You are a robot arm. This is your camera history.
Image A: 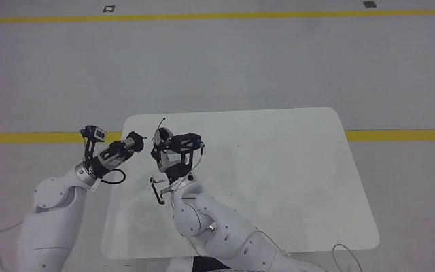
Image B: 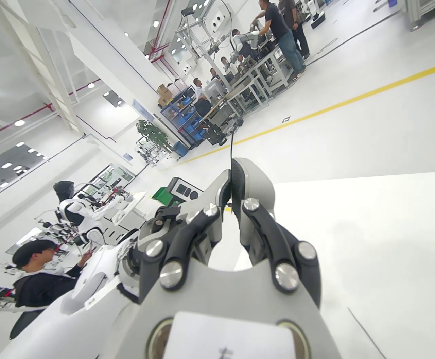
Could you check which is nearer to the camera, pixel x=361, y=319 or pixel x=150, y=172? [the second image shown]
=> Pixel x=361, y=319
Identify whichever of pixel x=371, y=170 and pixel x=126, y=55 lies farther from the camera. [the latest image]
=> Pixel x=126, y=55
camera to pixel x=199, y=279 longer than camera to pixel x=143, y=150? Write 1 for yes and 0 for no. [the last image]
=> 0
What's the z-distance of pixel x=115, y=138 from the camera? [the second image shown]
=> 600 cm
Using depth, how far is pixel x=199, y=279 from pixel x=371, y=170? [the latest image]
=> 147 cm
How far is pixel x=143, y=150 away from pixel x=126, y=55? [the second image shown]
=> 312 cm
